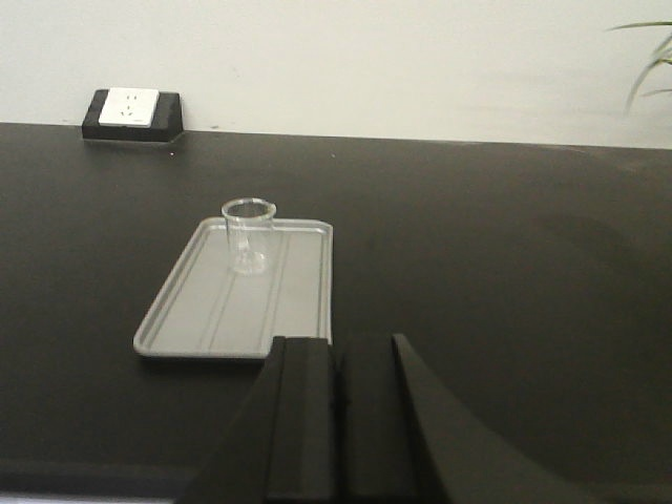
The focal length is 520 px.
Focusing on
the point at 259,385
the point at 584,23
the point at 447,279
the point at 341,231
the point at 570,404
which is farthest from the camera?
the point at 584,23

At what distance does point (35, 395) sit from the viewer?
345 mm

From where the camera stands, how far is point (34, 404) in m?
0.34

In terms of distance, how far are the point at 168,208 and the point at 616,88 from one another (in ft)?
2.68

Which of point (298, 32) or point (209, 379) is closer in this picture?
point (209, 379)

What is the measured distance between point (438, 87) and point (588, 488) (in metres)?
0.77

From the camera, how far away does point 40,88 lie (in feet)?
3.14

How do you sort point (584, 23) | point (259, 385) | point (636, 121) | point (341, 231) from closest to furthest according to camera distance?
point (259, 385), point (341, 231), point (584, 23), point (636, 121)

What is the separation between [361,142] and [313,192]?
0.918 feet

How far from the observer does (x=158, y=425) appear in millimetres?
328

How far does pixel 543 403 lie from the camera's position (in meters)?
0.36

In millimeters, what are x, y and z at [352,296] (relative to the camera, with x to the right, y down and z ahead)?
(15, 56, 472)

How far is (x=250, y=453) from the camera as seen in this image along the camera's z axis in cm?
7.8

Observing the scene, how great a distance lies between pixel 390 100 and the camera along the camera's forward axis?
963 millimetres

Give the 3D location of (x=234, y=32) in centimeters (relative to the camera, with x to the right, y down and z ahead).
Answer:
(-17.6, -35.5, 91.4)

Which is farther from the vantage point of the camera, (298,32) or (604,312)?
(298,32)

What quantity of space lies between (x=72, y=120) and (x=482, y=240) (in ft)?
2.61

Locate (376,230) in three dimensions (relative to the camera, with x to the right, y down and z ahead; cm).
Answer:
(4.8, -0.5, 60.7)

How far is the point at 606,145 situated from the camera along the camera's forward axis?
3.293ft

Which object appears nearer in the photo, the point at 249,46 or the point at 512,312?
the point at 512,312

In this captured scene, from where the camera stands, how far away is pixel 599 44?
0.92 metres

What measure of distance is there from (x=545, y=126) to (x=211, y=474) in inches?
40.45

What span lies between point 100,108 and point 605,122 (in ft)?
3.01
